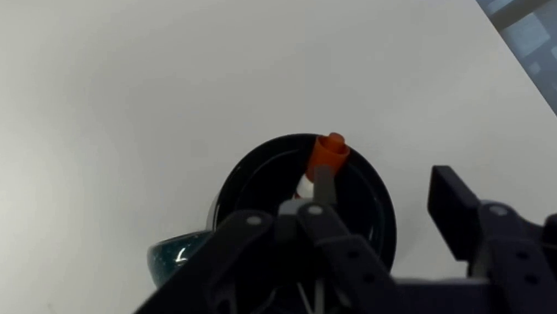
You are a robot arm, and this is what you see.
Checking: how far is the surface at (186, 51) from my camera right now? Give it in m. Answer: 0.308 m, roughly.
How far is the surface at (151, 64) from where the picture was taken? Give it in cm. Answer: Roughly 29.9 cm from the viewpoint.
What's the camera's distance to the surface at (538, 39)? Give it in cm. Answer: About 136.0 cm from the camera.
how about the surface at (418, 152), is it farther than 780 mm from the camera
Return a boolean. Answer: False
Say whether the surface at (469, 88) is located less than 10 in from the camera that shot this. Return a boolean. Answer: False
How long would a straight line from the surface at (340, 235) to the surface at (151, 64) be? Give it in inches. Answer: Straight line: 9.4 in.
